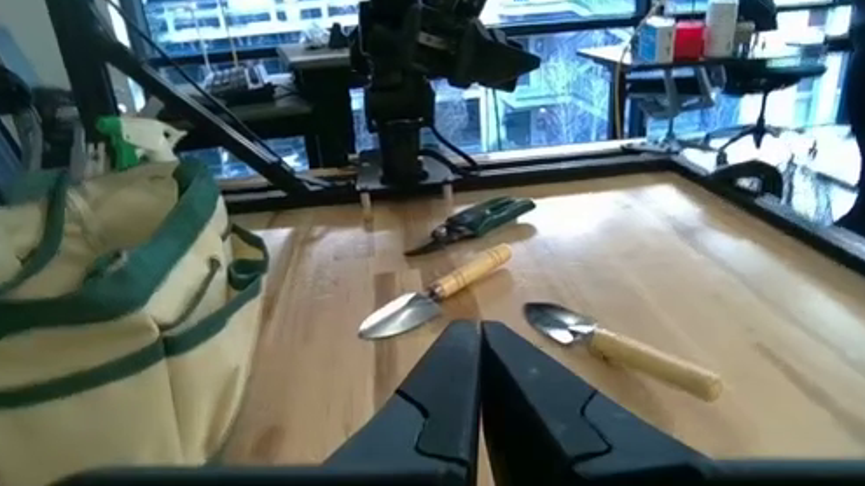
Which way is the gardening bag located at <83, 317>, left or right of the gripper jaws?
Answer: Hmm, left.
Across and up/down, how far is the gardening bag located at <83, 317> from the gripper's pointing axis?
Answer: You'd move 15.5 cm left and 5.4 cm down.
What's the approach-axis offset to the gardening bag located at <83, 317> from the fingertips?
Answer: I'd say 11.1 cm.
